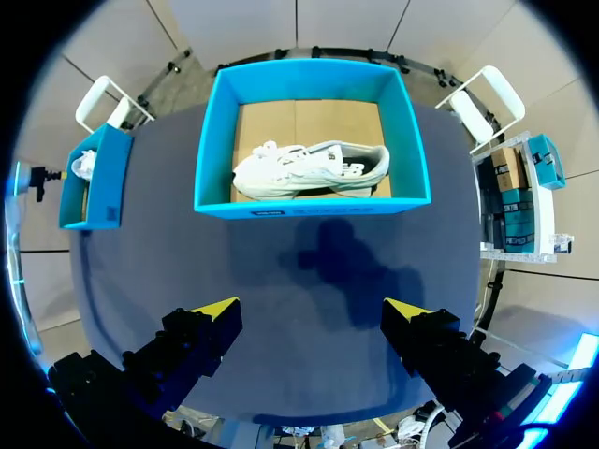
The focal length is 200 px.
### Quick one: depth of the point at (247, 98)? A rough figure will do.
Estimated at 38cm.

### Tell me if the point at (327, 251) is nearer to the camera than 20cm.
no

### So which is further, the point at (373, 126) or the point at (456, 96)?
The point at (456, 96) is the more distant one.

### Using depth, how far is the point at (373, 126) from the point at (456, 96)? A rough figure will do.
Roughly 112cm in a straight line.

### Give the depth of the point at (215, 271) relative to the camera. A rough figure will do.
It's about 39cm away.

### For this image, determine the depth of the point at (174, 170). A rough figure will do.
Maybe 40cm.

